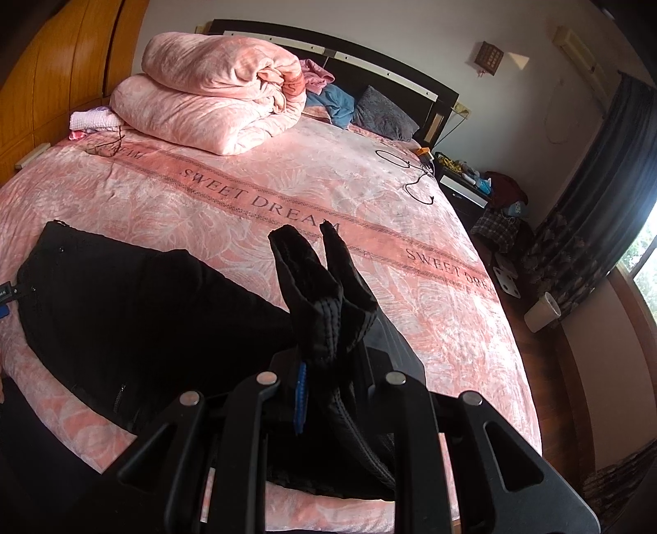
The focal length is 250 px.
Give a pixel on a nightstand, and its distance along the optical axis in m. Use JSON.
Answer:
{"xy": [464, 189], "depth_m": 1.600}

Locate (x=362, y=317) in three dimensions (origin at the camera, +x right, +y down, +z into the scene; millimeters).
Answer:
(14, 20, 104)

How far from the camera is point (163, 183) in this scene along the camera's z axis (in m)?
0.462

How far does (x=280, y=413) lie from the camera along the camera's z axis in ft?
0.210

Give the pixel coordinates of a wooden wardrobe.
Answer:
(53, 74)

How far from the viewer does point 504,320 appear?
0.597 metres

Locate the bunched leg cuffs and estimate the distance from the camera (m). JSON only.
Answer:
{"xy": [320, 292], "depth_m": 0.108}

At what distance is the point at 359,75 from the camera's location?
137.8cm

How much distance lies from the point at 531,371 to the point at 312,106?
2.181 meters

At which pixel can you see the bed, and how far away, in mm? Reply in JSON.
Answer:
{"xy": [329, 185], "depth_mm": 703}

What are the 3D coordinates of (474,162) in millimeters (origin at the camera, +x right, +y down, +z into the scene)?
(1242, -912, 1765)

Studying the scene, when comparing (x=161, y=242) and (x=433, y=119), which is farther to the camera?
(x=433, y=119)

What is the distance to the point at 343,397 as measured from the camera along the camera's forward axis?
0.326 ft

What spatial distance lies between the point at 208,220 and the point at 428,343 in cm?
47.7

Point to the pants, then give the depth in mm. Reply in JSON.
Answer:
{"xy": [136, 312], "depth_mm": 239}

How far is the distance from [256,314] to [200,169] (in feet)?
1.479

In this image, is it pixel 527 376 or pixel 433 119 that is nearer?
pixel 527 376

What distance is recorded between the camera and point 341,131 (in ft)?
4.056

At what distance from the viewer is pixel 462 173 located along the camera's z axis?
1618mm

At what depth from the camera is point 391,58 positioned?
128.9 centimetres

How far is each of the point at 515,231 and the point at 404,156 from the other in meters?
1.460

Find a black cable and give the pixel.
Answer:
(408,166)
